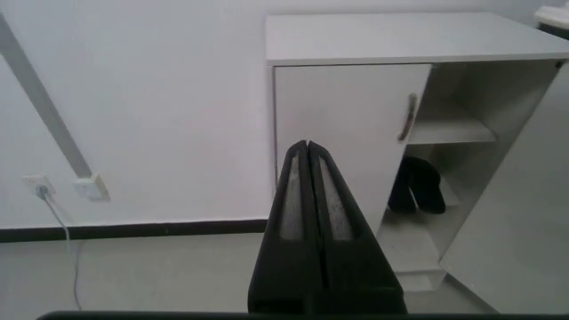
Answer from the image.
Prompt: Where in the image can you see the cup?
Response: No cup in view, so I can't say.

